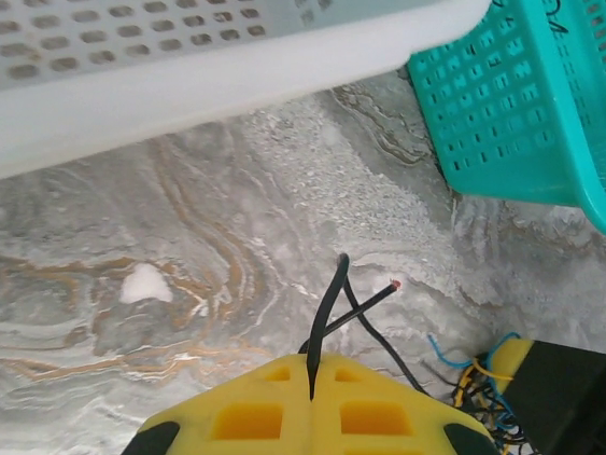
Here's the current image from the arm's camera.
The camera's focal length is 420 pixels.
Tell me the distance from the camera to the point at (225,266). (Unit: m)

0.206

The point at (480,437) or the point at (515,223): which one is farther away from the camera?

point at (515,223)

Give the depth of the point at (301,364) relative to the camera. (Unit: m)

0.085

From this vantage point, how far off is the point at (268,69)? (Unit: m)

0.109

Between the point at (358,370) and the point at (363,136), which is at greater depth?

point at (363,136)

